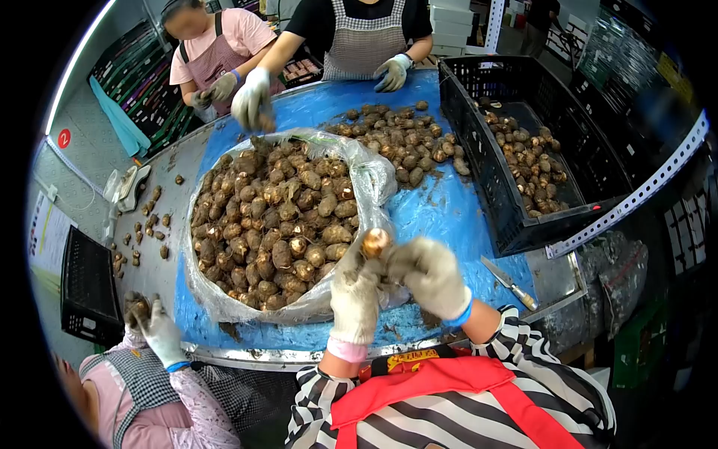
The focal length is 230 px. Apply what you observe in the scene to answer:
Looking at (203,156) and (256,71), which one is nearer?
(256,71)

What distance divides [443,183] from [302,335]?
55.7cm

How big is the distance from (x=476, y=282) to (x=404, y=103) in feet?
2.308

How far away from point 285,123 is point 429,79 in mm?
663

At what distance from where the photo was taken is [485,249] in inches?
21.60

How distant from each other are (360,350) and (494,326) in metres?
0.198

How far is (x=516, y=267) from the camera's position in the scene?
52.0 centimetres

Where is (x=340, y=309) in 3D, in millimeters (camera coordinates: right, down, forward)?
(-45, 108, 288)

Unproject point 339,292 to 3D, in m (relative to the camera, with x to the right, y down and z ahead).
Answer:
(-0.047, 0.086, 0.293)

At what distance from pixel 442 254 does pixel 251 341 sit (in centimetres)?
54.0

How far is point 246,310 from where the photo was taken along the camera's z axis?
37.6 cm

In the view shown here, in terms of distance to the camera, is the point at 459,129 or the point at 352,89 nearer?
the point at 459,129

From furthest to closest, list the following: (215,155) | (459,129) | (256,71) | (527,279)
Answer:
1. (215,155)
2. (459,129)
3. (527,279)
4. (256,71)

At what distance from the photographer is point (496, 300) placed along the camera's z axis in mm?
495

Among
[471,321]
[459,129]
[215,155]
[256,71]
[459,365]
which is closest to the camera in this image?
[459,365]

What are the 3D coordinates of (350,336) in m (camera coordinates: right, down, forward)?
(-0.032, 0.143, 0.277)

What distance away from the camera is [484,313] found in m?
0.284

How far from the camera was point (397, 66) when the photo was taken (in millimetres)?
587

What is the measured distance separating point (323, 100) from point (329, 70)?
0.148 meters

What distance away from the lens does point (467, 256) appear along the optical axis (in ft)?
1.764

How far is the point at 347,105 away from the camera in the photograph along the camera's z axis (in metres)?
0.830

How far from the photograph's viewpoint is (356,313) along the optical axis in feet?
0.916

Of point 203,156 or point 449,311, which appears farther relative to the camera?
point 203,156
